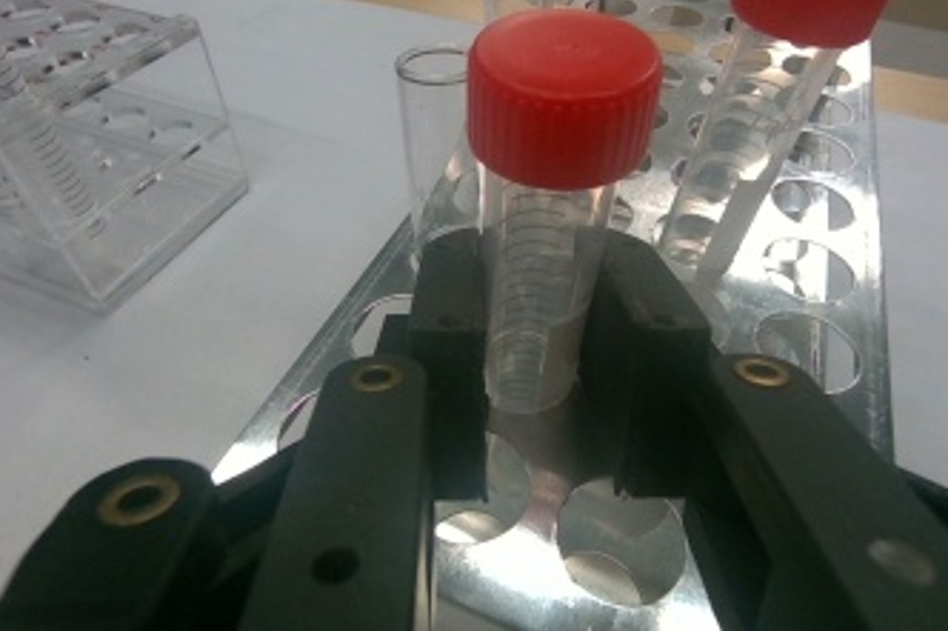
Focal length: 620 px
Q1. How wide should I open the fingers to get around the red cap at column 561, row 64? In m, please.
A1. 0.018 m.

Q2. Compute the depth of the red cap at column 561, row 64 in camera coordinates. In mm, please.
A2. 57 mm.

